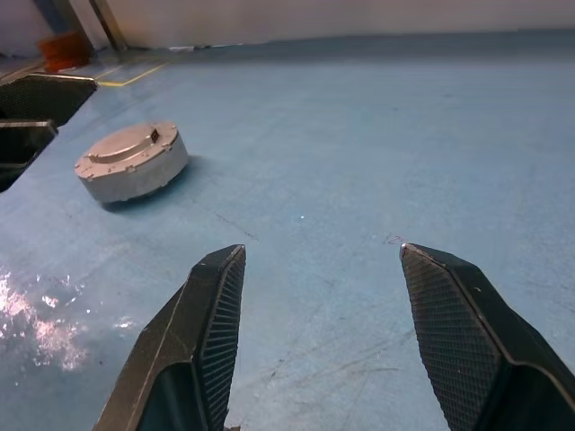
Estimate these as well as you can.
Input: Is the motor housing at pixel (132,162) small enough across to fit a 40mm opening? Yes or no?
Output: no
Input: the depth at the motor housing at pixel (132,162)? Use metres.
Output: Roughly 0.297m.
